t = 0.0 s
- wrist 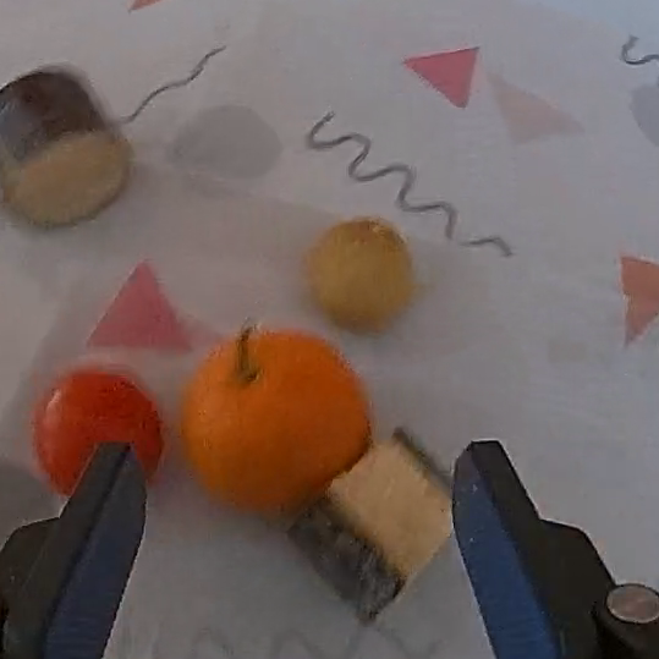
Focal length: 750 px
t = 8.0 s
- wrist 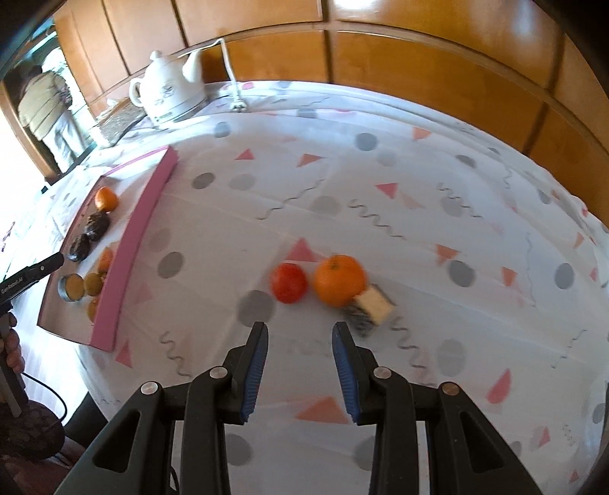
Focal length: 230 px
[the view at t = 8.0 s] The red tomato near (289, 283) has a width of 3cm.
